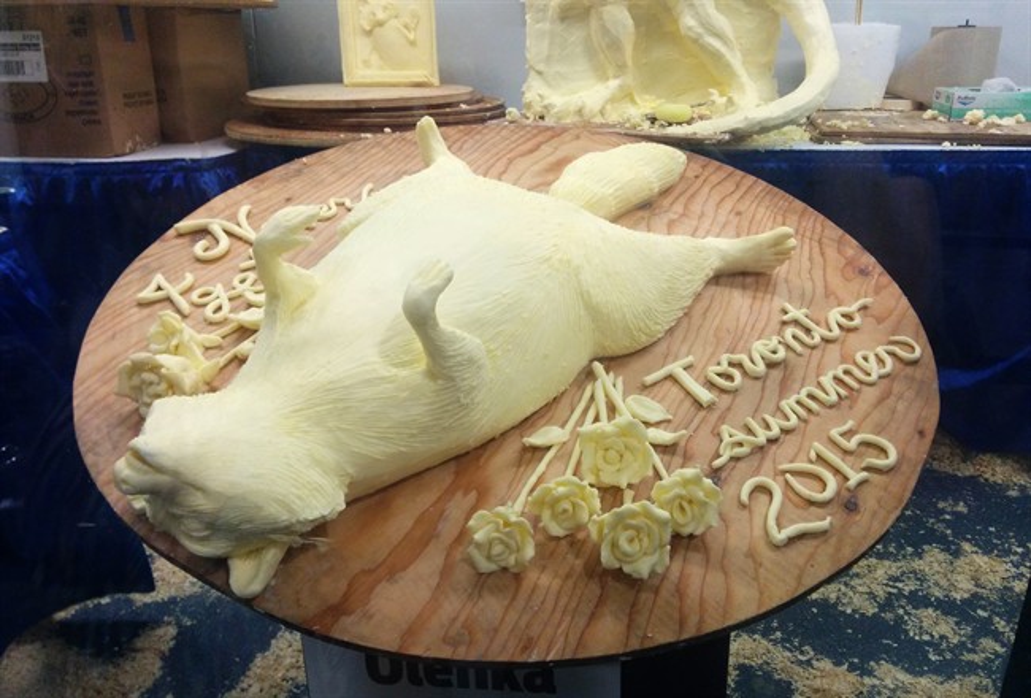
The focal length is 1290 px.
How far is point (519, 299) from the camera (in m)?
1.552
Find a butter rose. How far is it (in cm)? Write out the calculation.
Location: (157, 378)
Edges: (118, 381), (202, 376)
Size in pixels = sqrt((202 - 118)**2 + (381 - 376)**2) = 84 px
True size ~ 9.9 cm
Depth = focal length * true size / size in pixels = 1290 * 9.9 / 84 = 152.0 cm
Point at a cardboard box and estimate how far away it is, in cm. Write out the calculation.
Location: (197, 70)
Edges: (195, 10), (199, 140)
Size in pixels = sqrt((199 - 195)**2 + (140 - 10)**2) = 130 px
True size ~ 27.4 cm
Depth = focal length * true size / size in pixels = 1290 * 27.4 / 130 = 271.9 cm
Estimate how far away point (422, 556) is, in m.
1.376
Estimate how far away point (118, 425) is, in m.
1.540
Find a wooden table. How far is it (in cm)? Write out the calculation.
Location: (563, 582)
Edges: (81, 449), (931, 418)
Size in pixels = sqrt((931 - 81)**2 + (449 - 418)**2) = 851 px
True size ~ 95.5 cm
Depth = focal length * true size / size in pixels = 1290 * 95.5 / 851 = 144.8 cm
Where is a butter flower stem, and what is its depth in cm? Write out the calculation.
Location: (552, 451)
Edges: (516, 511), (592, 386)
Size in pixels = sqrt((592 - 516)**2 + (511 - 386)**2) = 146 px
True size ~ 16.4 cm
Depth = focal length * true size / size in pixels = 1290 * 16.4 / 146 = 144.9 cm
